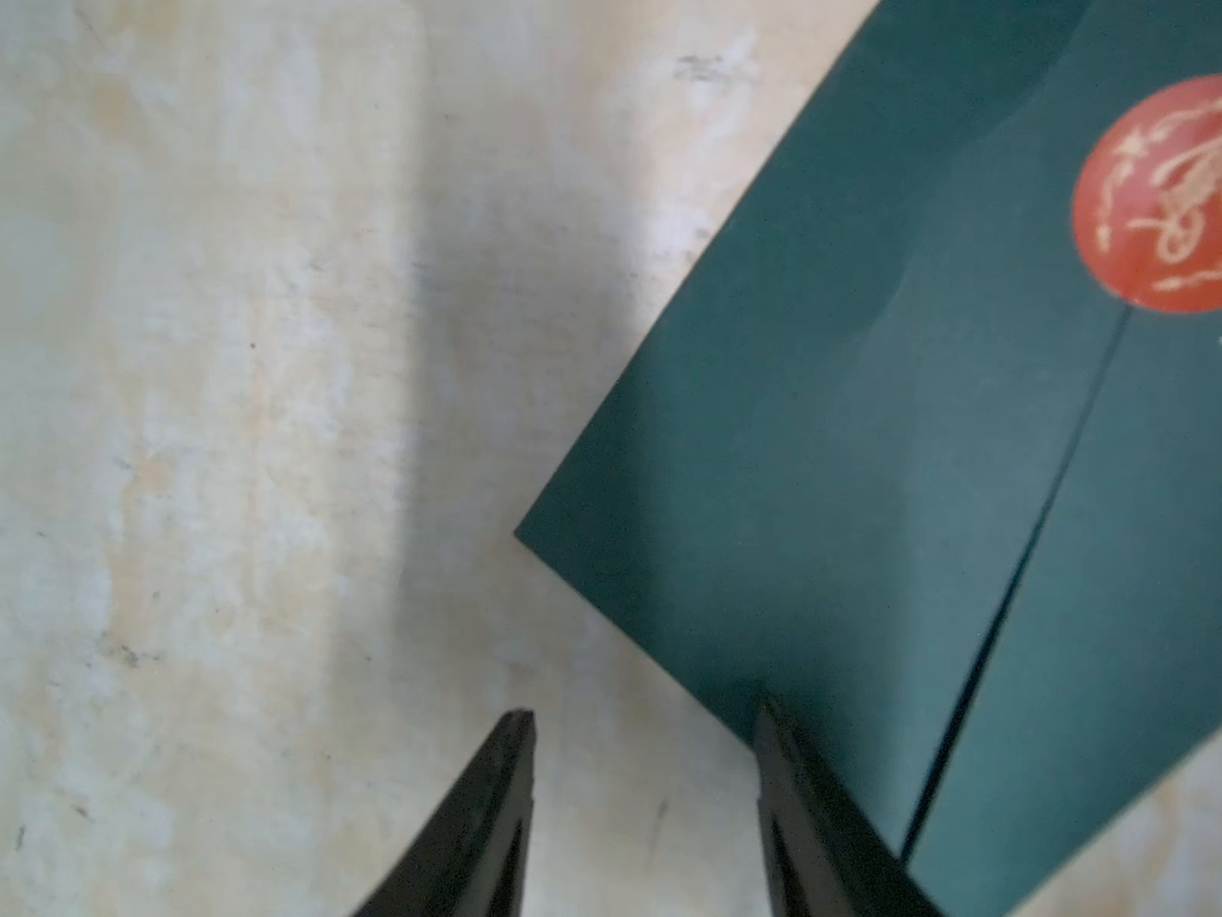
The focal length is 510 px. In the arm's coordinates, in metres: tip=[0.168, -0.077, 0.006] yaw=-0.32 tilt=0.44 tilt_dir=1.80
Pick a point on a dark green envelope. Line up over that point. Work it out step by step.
Dark green envelope: at (793, 504)
Where the gripper would land: (640, 713)
Offset right in the picture ~ 0.028 m
Offset up in the picture ~ 0.041 m
Picture right, in the arm's axes = (cos(yaw), sin(yaw)) = (cos(-0.32), sin(-0.32)) = (0.949, -0.315)
Picture up, in the arm's axes = (-sin(yaw), cos(yaw)) = (0.315, 0.949)
Move = offset right * picture right + offset up * picture up = 0.028 * (0.949, -0.315) + 0.041 * (0.315, 0.949) = (0.039, 0.030) m
Goal = tip + move = (0.168, -0.077) + (0.039, 0.030) = (0.207, -0.047) m
Length of the move = sqrt(0.039**2 + 0.030**2) = 0.049 m
Already lined up (within 0.02 m)? 0.049 >= 0.02, so no
